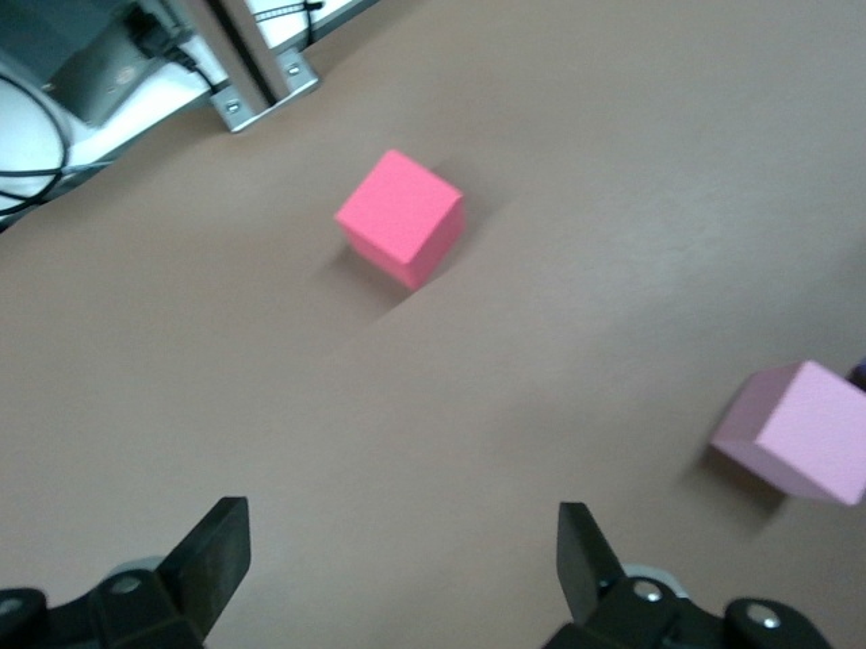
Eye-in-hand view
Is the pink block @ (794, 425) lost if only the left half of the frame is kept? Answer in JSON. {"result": "yes"}
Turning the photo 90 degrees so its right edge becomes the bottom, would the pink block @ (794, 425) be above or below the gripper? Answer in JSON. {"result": "below"}
